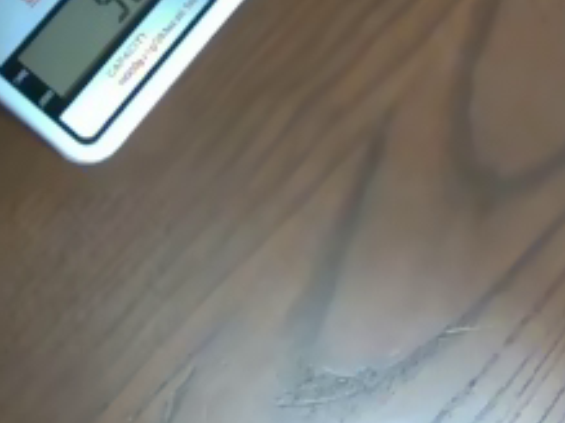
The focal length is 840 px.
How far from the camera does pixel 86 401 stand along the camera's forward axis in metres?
0.275

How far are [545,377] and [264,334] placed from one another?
105mm

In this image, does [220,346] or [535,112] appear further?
[535,112]

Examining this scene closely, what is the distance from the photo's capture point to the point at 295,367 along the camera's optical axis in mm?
294

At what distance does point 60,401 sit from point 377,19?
0.573ft

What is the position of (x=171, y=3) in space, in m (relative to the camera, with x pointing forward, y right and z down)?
(0.273, -0.037, -0.069)

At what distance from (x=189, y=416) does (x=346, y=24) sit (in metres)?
0.149

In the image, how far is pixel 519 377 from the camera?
0.316 meters

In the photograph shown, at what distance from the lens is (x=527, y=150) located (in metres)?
0.322

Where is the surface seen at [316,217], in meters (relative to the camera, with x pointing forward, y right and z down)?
(0.299, 0.011, 0.002)

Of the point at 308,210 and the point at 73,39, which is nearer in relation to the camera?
the point at 73,39

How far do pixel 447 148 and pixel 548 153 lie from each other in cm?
4.0

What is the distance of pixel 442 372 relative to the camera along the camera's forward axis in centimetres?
30.8

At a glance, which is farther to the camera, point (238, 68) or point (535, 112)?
point (535, 112)

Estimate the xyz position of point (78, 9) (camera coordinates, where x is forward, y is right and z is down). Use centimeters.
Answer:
(26.2, -6.6, -6.6)

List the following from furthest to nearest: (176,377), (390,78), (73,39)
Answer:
(390,78)
(176,377)
(73,39)

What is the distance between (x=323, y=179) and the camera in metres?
0.301

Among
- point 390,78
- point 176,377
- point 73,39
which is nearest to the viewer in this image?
point 73,39

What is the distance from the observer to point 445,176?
313mm

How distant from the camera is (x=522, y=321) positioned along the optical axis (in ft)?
1.042

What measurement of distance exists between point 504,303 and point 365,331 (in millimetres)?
53

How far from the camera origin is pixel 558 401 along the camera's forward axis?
31.9cm

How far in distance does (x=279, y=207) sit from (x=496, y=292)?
0.085 meters
